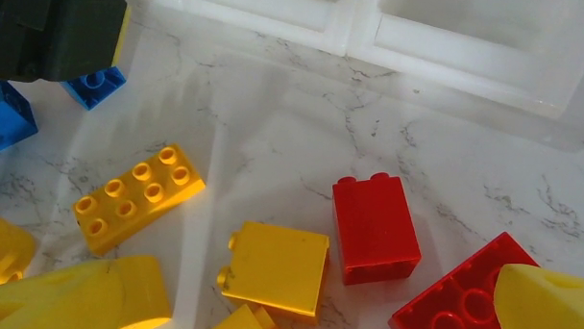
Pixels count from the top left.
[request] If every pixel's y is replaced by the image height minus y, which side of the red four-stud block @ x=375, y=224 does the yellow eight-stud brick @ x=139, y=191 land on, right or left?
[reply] left
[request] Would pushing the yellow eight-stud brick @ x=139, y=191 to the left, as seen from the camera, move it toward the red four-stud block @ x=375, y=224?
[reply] no
